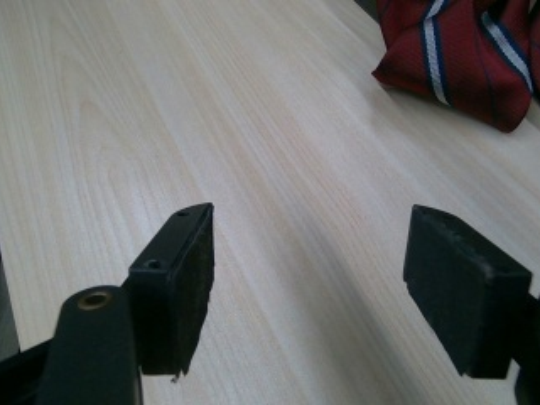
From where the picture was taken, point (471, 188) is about 15 cm away.
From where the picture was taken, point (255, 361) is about 15 cm away.
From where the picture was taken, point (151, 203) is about 18 cm away.
